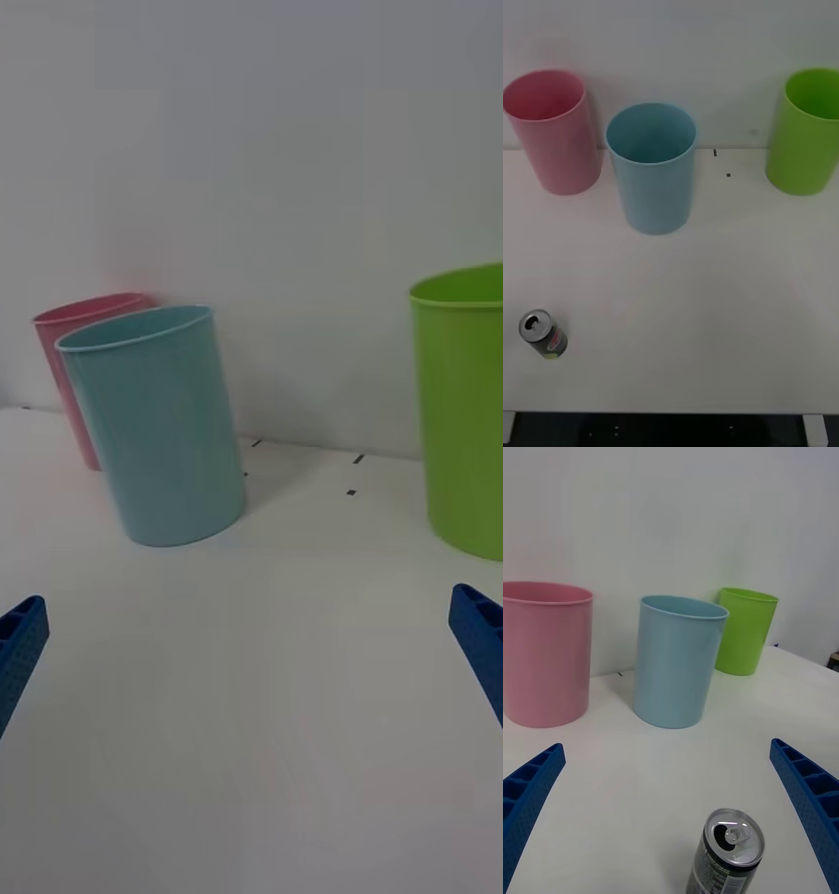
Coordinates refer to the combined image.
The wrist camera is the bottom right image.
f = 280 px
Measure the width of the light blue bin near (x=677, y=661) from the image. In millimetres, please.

145 mm

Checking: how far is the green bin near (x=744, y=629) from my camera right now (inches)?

29 in

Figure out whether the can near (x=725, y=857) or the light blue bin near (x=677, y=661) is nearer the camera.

The can

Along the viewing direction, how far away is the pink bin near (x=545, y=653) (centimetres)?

43 cm

